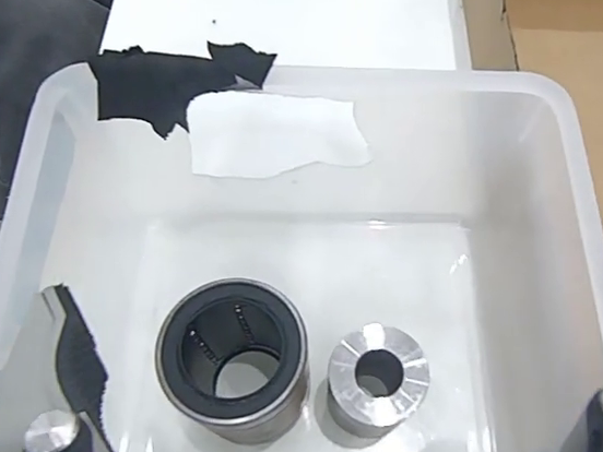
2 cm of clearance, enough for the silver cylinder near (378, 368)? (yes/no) no
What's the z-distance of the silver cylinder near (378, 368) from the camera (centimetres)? 20.5 cm
